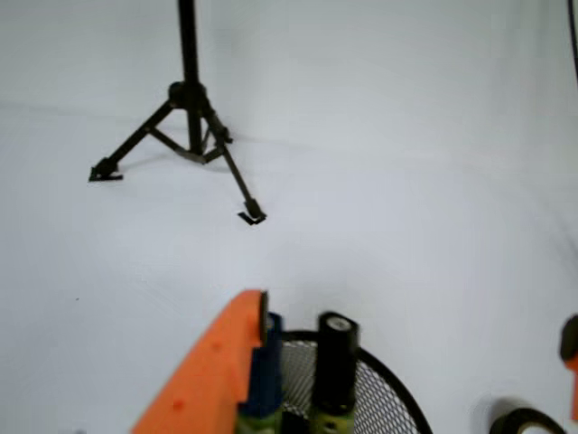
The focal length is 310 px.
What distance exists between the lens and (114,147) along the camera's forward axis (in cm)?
37.3

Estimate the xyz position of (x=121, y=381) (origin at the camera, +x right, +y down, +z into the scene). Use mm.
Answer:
(-114, 102, 197)

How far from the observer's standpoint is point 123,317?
227 millimetres

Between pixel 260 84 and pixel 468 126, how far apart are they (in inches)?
11.77

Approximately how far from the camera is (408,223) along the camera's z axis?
36.9cm

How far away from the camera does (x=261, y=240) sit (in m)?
0.308

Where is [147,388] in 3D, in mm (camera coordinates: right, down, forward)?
(-97, 106, 197)

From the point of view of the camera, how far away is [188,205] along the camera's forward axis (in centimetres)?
32.5

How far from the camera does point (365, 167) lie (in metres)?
0.443

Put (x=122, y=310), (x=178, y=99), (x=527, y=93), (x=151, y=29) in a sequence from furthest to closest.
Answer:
(x=527, y=93) → (x=151, y=29) → (x=178, y=99) → (x=122, y=310)

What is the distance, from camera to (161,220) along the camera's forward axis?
0.303 m

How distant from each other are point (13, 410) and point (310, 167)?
0.358 m

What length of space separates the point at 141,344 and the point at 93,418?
0.048 meters

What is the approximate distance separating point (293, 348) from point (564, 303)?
34.4 centimetres

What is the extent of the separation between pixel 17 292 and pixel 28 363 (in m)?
0.061

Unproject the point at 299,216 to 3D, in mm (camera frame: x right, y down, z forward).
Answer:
(0, -7, 344)

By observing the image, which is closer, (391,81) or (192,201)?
(192,201)

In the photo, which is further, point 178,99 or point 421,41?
point 421,41

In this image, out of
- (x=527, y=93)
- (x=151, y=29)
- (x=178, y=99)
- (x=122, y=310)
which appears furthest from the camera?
(x=527, y=93)

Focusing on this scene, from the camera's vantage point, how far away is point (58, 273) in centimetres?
24.1

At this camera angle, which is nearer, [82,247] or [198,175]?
[82,247]

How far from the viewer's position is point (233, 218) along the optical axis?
323mm

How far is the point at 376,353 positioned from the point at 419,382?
37 millimetres
